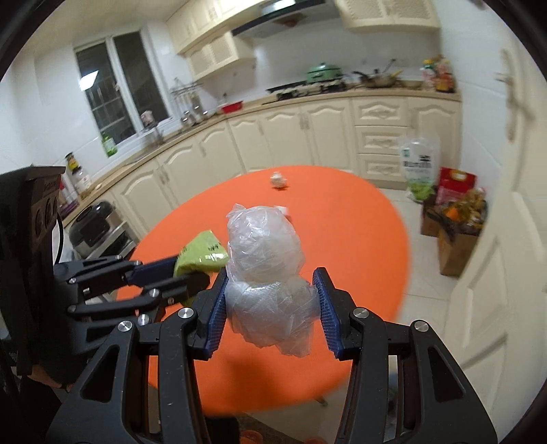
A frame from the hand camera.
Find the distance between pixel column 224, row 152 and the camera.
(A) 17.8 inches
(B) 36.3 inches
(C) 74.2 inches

C

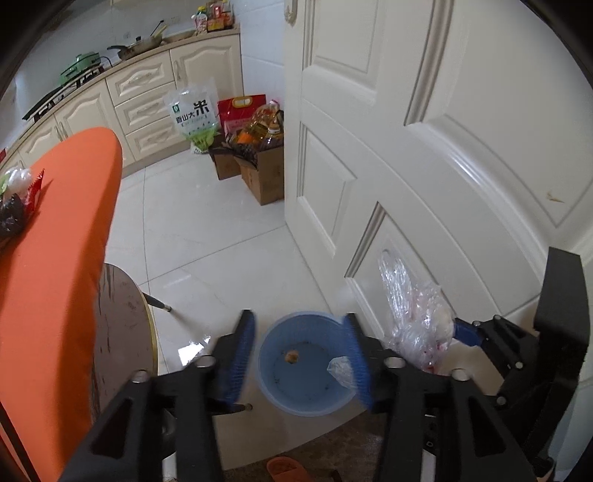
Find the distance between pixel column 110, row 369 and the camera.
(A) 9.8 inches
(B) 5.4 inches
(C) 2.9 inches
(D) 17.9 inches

A

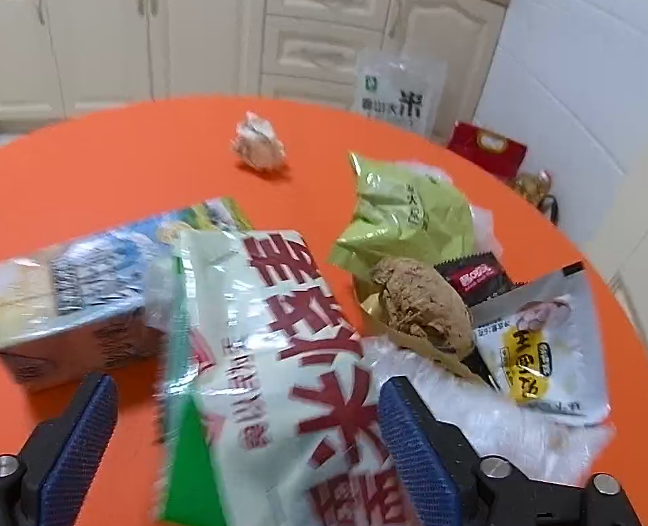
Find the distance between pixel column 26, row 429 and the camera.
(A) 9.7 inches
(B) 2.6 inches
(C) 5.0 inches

C

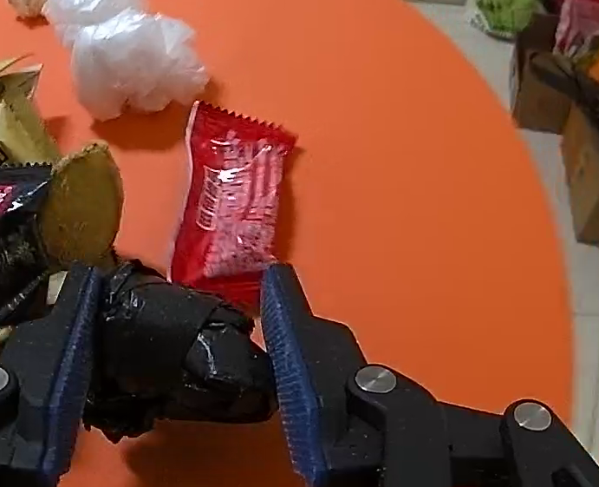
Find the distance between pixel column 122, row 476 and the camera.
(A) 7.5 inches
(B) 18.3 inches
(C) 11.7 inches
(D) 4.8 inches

D

